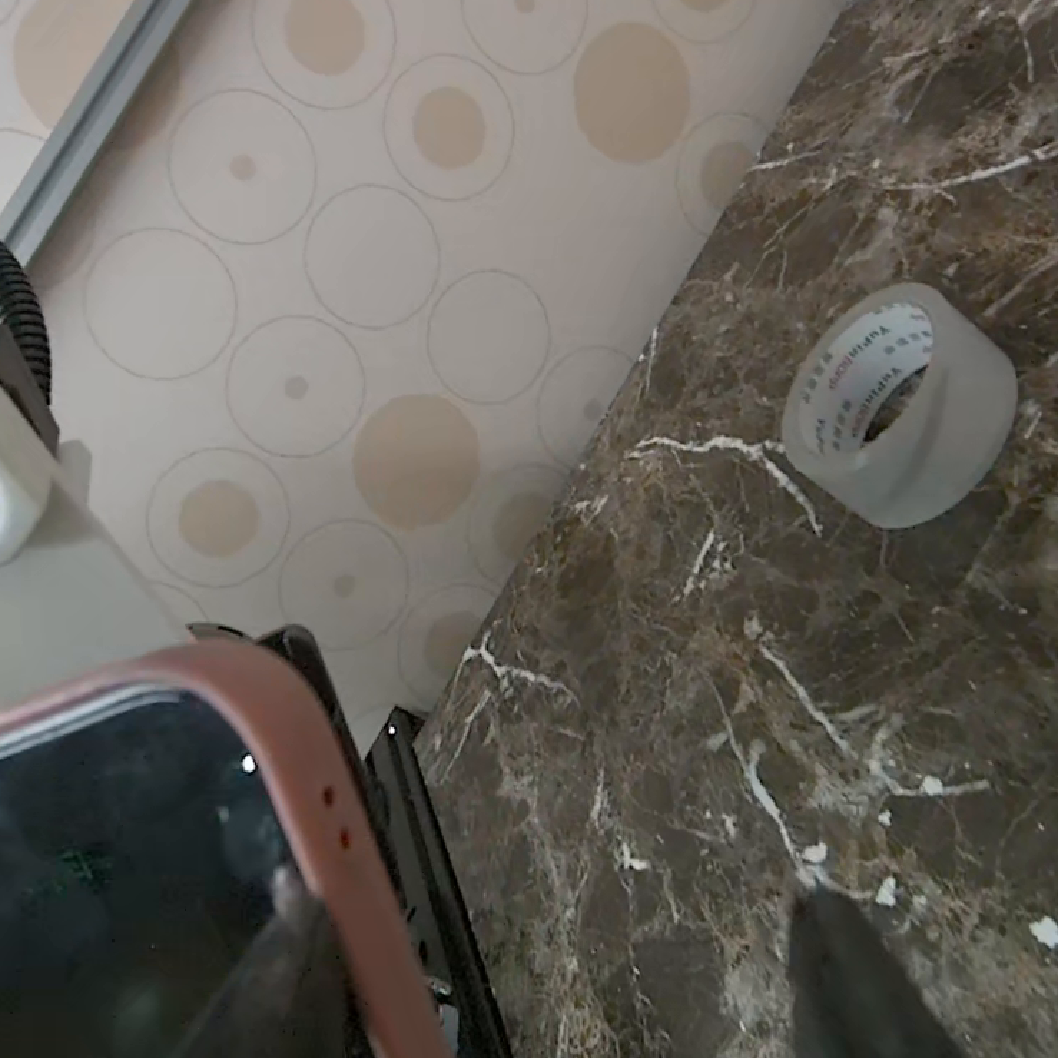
Measured side to side, is the tape roll larger than 4 centimetres?
yep

Along the viewing direction, how far away is the tape roll in cm?
roughly 40.2 centimetres

I need the actual distance from the tape roll at (909, 414) to the pink phone case at (318, 783), not the on-screen one. (Unit: cm)
roughly 34.6 centimetres

